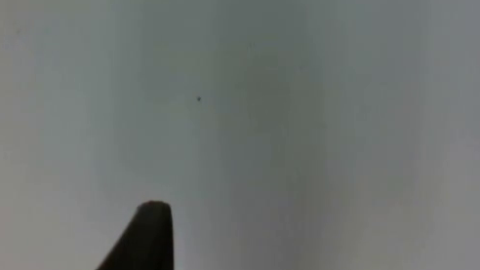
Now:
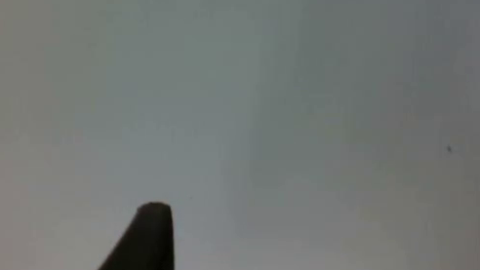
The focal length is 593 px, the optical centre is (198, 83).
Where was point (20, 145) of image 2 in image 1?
out of view
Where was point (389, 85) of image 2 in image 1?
[139, 49]
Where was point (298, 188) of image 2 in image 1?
[67, 174]
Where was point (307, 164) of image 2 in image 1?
[73, 147]
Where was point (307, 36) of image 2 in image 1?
[49, 14]
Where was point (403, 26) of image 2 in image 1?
out of view
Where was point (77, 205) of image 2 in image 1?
out of view
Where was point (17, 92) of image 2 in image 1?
out of view
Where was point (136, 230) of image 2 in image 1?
on the gripper
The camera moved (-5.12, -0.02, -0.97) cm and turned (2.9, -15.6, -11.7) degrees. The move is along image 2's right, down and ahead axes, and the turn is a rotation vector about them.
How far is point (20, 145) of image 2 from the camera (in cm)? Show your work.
Match in image 1: out of view, so can't triangulate
Depth ~ 39.6 cm
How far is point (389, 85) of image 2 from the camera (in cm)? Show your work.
Match in image 1: (139, 49)
Lens distortion: small
Without the rotation = (139, 49) rotated by (-2.9, 15.6, 11.7) degrees = (306, 84)
Parallax in x = 306 - 389 = -83 px
Pixels from centre = 306 - 198 = 108 px
Depth = (focal length * move right - pixels from centre * move ahead) / parallax = (593 * (-5.12) - 108 * (-0.97)) / (-83) = (-3036.16 - (-104.76)) / (-83) = -2931.4 / (-83) = 35.3 cm
